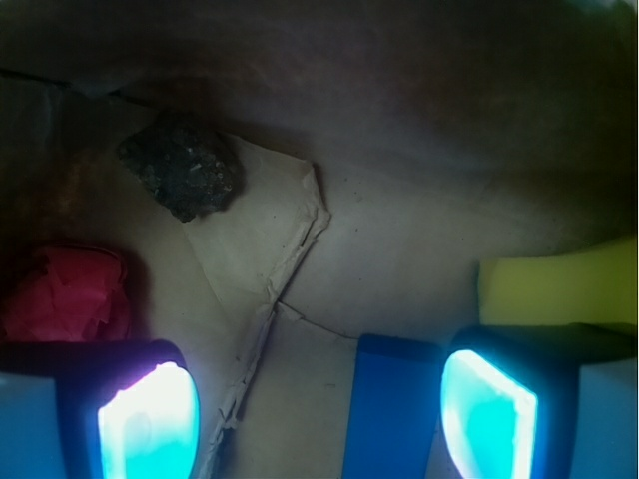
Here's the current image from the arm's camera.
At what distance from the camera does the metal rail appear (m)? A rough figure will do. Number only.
no metal rail visible
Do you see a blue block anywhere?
yes
